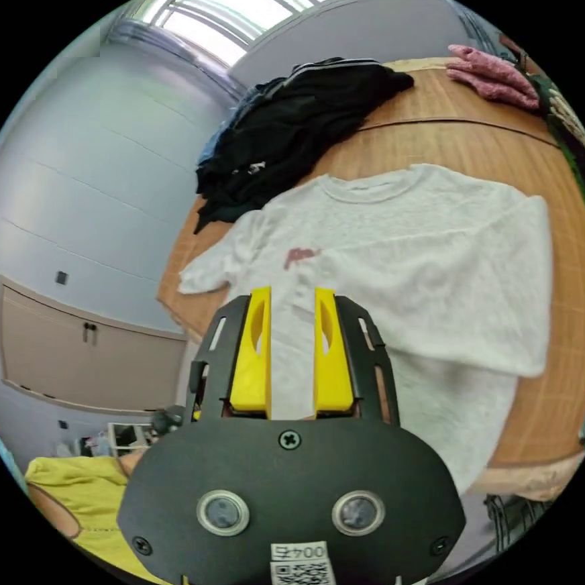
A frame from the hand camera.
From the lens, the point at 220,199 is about 77.0 centimetres away.
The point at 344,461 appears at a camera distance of 3.8 centimetres.
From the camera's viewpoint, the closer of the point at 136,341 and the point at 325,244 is the point at 325,244.
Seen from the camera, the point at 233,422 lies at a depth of 4.7 centimetres.
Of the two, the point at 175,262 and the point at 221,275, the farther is the point at 175,262.
